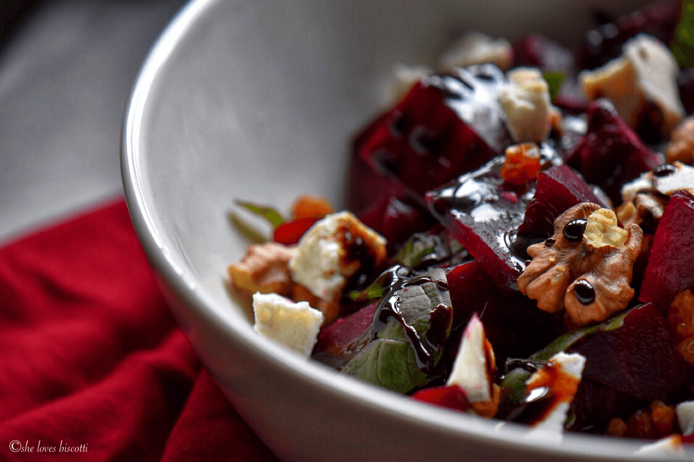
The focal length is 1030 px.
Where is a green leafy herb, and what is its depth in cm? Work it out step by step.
Position in the image: (408, 335)
Endpoints: (380, 384), (443, 271)
Apparent span = sqrt((443 - 380)**2 + (384 - 271)**2) = 129 px
True span ~ 2.2 cm
Distance = focal length * true span / apparent span = 1030 * 2.2 / 129 = 17.6 cm
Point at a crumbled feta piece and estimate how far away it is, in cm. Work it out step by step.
Position in the image: (638, 82)
Endpoints: (583, 71), (679, 94)
Apparent span = sqrt((679 - 583)**2 + (94 - 71)**2) = 99 px
True span ~ 2.4 cm
Distance = focal length * true span / apparent span = 1030 * 2.4 / 99 = 25.0 cm
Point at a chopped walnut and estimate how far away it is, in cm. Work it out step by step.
Position in the image: (581, 267)
Endpoints: (531, 298), (641, 231)
Apparent span = sqrt((641 - 531)**2 + (298 - 231)**2) = 129 px
True span ~ 2.2 cm
Distance = focal length * true span / apparent span = 1030 * 2.2 / 129 = 17.6 cm
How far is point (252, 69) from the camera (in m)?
0.246
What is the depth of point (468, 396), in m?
0.163
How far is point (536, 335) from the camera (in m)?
0.186
